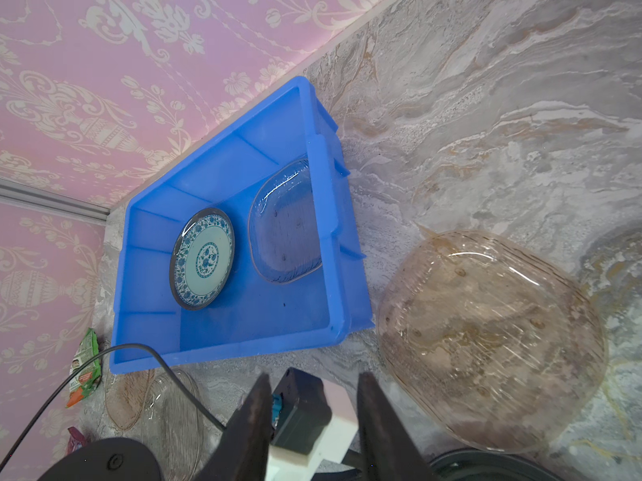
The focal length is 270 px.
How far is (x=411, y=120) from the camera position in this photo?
0.30 meters

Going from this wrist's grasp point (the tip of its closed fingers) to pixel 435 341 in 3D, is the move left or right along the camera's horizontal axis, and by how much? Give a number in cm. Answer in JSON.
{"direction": "right", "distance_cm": 10.7}

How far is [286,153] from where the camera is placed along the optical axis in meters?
0.36

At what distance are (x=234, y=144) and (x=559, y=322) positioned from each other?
13.99 inches

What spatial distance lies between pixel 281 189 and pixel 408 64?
0.691 feet

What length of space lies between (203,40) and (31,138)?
0.42 m

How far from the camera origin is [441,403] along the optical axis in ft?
0.78

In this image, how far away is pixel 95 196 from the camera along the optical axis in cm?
70.4

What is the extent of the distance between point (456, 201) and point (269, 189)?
0.755 ft

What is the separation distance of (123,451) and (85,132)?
0.61m

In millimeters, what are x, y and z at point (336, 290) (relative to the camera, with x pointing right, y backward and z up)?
(11, -202, -35)

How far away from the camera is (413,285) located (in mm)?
268

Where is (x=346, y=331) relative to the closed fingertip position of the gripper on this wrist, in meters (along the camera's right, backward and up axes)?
(0.023, -0.103, -0.013)

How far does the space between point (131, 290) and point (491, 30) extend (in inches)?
21.44

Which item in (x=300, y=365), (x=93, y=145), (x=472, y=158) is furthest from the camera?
(x=93, y=145)

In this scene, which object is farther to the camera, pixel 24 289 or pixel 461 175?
pixel 24 289

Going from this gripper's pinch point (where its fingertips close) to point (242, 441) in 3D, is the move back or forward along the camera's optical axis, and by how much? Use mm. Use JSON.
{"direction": "back", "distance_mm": 29}

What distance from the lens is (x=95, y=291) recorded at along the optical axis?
722mm

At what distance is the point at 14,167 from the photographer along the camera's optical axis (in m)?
0.57

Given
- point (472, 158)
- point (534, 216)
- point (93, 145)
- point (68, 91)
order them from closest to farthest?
point (534, 216) < point (472, 158) < point (68, 91) < point (93, 145)

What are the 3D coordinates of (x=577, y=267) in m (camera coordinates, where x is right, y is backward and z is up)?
(0.192, -0.210, -0.019)

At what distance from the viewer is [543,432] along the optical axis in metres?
0.20

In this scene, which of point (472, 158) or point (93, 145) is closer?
point (472, 158)

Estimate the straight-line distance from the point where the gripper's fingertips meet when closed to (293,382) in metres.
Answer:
0.05

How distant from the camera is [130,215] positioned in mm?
423

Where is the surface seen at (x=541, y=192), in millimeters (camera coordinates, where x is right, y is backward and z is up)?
(183, -230, 38)
